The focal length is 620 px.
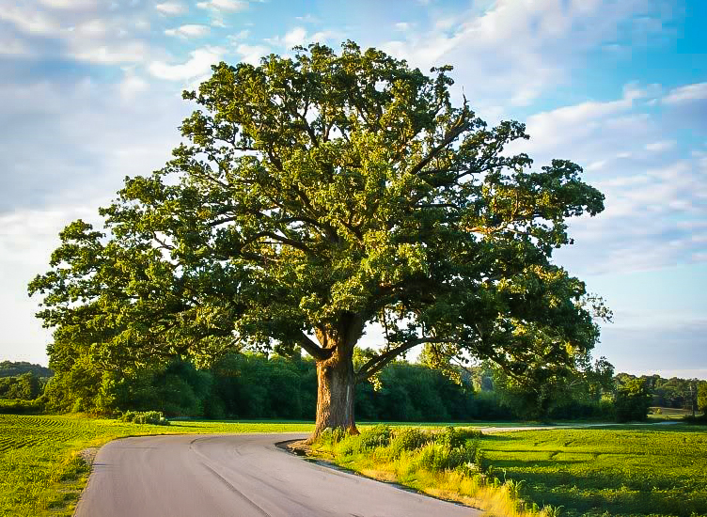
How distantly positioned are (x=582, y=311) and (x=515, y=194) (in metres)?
5.72

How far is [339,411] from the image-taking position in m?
28.9

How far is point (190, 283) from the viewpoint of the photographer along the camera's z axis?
24.5 metres

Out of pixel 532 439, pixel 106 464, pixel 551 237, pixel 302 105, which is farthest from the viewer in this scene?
pixel 532 439

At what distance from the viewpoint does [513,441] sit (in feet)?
116

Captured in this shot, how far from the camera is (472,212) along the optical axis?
83.7 feet

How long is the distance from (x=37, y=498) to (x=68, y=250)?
54.1 ft

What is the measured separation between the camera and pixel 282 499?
12383mm

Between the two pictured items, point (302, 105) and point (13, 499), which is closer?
point (13, 499)

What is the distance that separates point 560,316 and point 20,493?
65.6 ft

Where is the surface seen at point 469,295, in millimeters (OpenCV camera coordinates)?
(4625, 1479, 24719)

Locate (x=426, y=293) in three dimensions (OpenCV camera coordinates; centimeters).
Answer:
(327, 158, 2783)

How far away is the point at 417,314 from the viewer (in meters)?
30.0

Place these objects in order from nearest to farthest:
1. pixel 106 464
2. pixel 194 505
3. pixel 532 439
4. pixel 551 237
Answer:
pixel 194 505 < pixel 106 464 < pixel 551 237 < pixel 532 439

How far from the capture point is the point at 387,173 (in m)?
22.6

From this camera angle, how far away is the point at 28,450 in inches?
983

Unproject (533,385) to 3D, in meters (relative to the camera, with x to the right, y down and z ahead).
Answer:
(8.28, 5.86, 28.53)

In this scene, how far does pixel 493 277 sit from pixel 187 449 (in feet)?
46.4

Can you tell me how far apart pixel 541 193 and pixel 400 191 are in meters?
6.30

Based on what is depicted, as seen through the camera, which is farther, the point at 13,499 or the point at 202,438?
the point at 202,438

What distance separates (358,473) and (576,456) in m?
11.3

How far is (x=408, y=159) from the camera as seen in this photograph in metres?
29.4

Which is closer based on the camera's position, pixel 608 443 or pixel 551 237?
pixel 551 237
